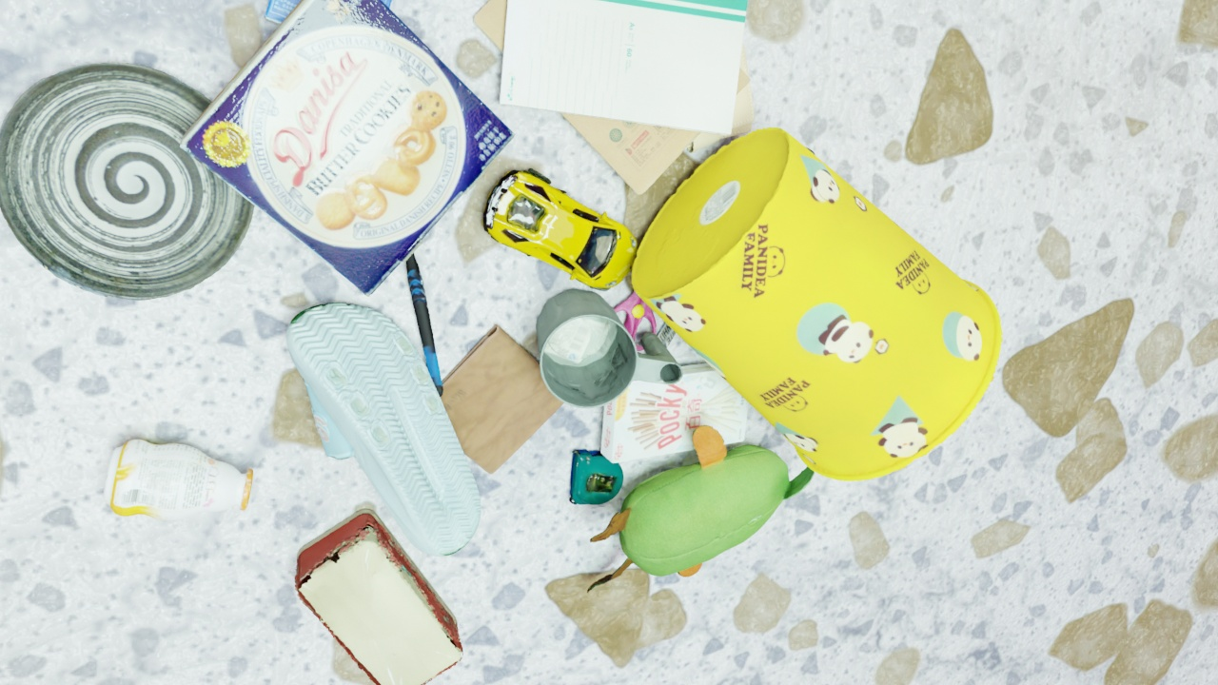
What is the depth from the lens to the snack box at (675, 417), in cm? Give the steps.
Opposite edges: (602, 431), (747, 404)
Actual size parallel to the image plane ≈ 14.7 cm
Size in the image = √((747 - 602)² + (431 - 404)²) = 147 px
Focal length ≈ 870 px
Distance from the camera = focal length · actual size / size in the image = 870 · 14.7 / 147 = 87.0 cm
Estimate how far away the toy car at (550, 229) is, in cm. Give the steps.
Opposite edges: (490, 193), (632, 262)
Actual size parallel to the image plane ≈ 14.3 cm
Size in the image = √((632 - 490)² + (262 - 193)²) = 158 px
Distance from the camera = focal length · actual size / size in the image = 870 · 14.3 / 158 = 78.7 cm
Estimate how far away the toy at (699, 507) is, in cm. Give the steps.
Opposite edges: (587, 590), (741, 445)
Actual size parallel to the image plane ≈ 21.3 cm
Size in the image = √((741 - 587)² + (590 - 445)²) = 212 px
Distance from the camera = focal length · actual size / size in the image = 870 · 21.3 / 212 = 87.4 cm
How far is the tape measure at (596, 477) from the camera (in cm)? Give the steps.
Opposite edges: (596, 450), (596, 504)
Actual size parallel to the image plane ≈ 5.4 cm
Size in the image = 504 - 450 = 54 px
Distance from the camera = focal length · actual size / size in the image = 870 · 5.4 / 54 = 87.0 cm
